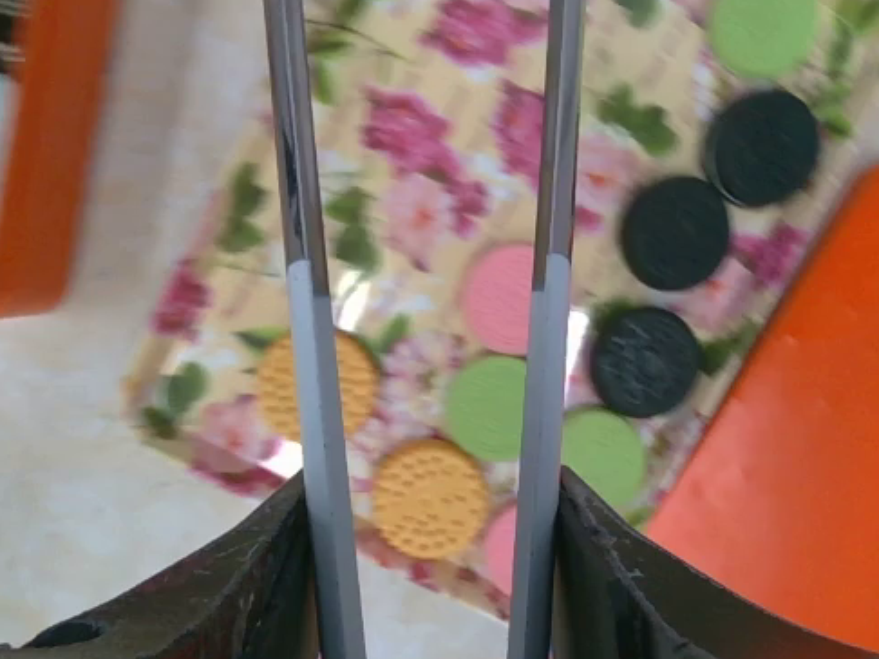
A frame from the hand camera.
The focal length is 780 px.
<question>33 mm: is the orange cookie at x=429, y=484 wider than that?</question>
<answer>Yes.</answer>
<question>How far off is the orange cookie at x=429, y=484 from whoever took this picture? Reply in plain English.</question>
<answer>The depth of the orange cookie at x=429, y=484 is 317 mm.</answer>
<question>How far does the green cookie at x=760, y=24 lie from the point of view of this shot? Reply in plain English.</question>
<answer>The green cookie at x=760, y=24 lies at roughly 312 mm from the camera.</answer>
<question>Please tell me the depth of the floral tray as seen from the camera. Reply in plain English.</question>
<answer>The estimated depth of the floral tray from the camera is 307 mm.</answer>
